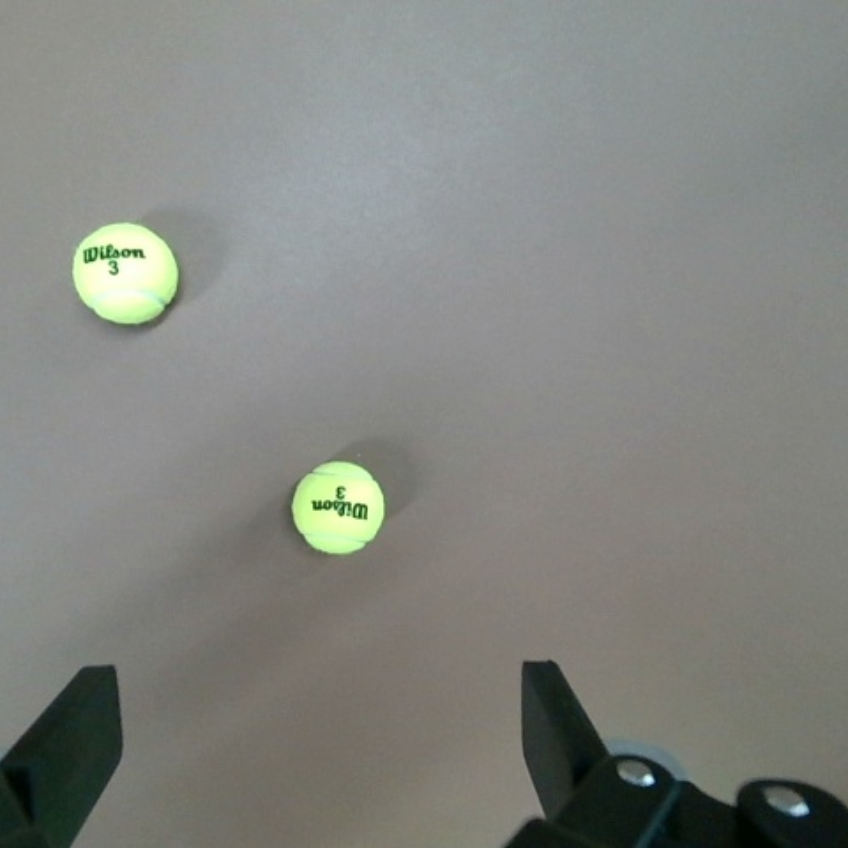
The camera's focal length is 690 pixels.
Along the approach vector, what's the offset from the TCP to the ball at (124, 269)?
Approximately 0.303 m.
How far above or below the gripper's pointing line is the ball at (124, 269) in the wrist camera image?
That's 0.129 m up, gripper frame.
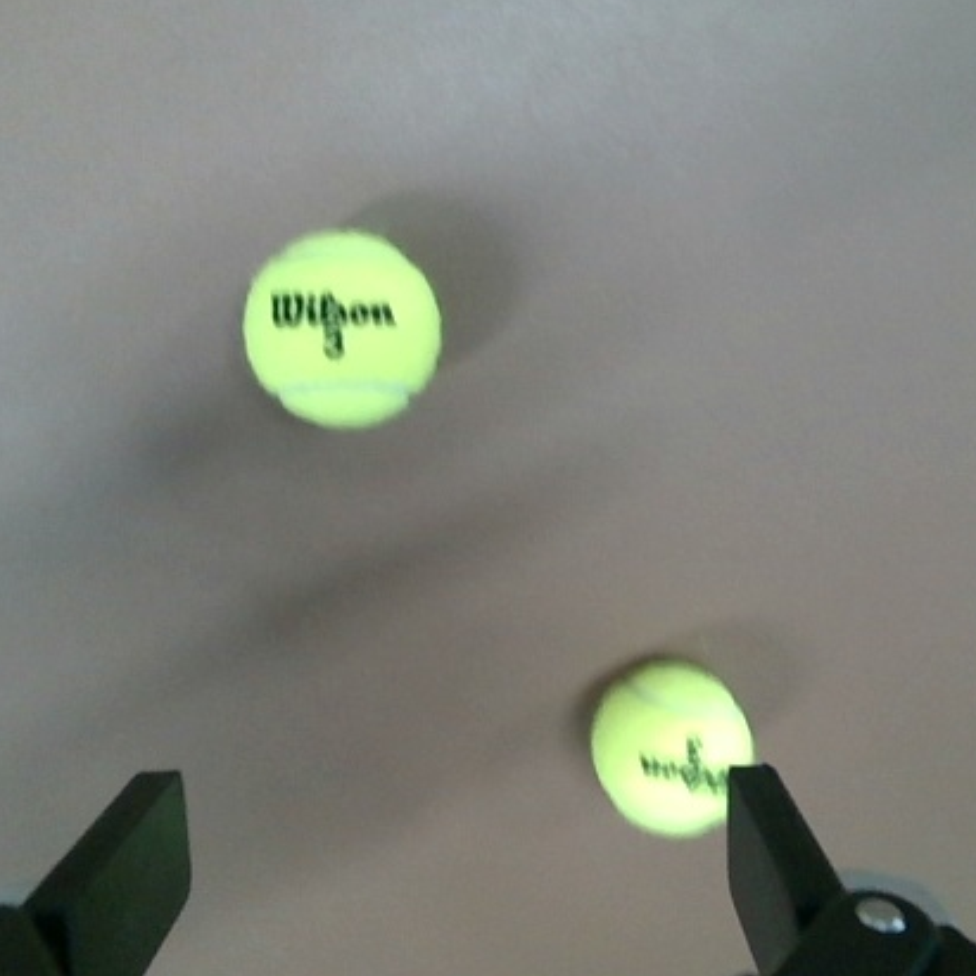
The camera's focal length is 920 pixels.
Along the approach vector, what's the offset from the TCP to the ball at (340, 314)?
Approximately 0.152 m.
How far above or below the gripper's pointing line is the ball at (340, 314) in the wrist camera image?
That's 0.088 m up, gripper frame.
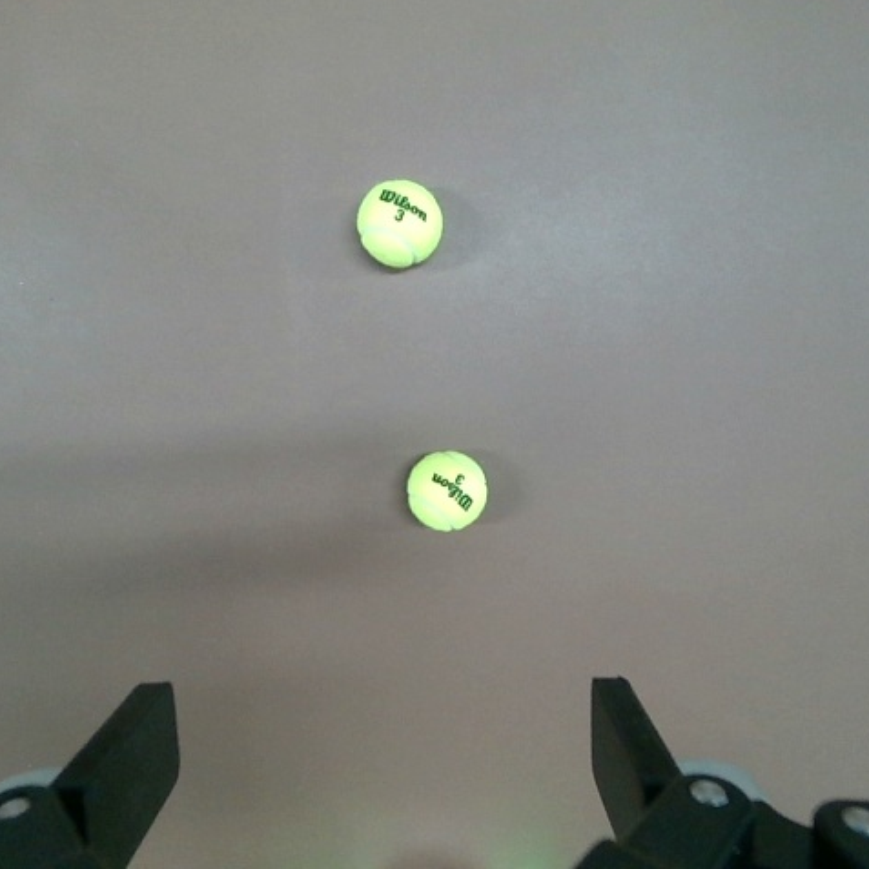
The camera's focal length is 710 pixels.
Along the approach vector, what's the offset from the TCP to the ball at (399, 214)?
Approximately 0.408 m.
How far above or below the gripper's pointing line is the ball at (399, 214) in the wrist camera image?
That's 0.185 m up, gripper frame.
